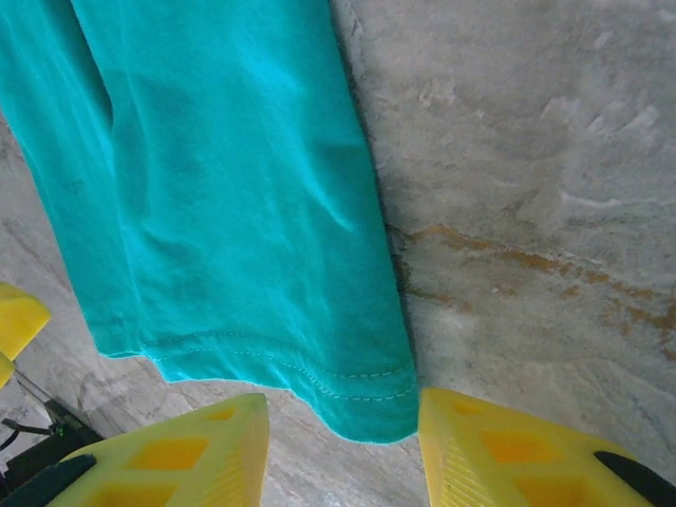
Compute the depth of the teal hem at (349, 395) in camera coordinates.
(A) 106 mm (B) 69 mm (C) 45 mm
(A) 106 mm
